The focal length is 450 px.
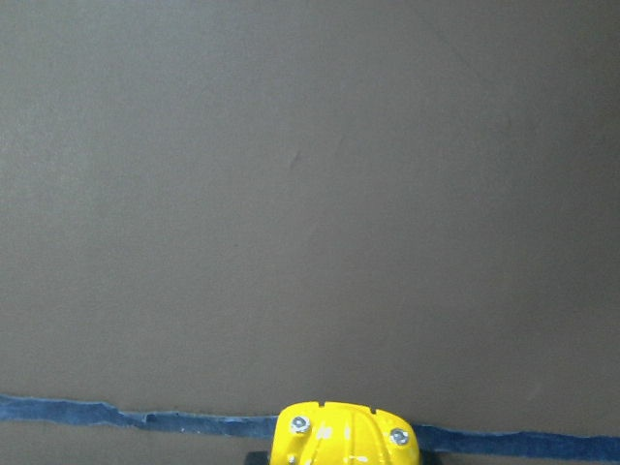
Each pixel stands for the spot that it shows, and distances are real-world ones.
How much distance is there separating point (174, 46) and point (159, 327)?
121 millimetres

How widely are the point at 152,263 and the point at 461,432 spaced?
0.140 meters

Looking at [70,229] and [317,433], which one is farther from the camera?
[70,229]

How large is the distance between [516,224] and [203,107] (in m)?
0.141

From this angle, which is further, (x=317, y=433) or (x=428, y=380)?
(x=428, y=380)

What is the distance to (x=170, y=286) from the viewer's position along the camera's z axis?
18.4 cm

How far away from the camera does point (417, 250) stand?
0.186 metres

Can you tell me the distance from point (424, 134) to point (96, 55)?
147 mm

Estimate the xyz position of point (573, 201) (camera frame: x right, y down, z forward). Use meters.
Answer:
(0.110, -0.014, 0.188)

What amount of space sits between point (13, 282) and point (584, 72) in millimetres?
258

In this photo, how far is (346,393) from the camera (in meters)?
0.178

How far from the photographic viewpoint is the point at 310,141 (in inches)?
7.55

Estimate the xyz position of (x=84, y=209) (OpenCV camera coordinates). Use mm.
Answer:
(-94, -11, 188)

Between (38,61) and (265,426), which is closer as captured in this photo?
(265,426)

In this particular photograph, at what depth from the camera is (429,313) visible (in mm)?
182

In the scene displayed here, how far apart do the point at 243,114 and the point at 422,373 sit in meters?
0.130

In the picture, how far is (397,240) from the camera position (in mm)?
186

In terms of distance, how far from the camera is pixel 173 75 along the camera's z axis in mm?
196

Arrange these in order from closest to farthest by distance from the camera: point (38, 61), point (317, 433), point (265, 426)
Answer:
point (317, 433) < point (265, 426) < point (38, 61)

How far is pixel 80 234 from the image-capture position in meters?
0.187

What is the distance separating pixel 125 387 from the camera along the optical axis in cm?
17.8

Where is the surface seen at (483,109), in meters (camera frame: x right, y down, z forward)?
(0.074, -0.054, 0.194)

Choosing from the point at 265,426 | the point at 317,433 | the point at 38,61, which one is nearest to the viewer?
the point at 317,433
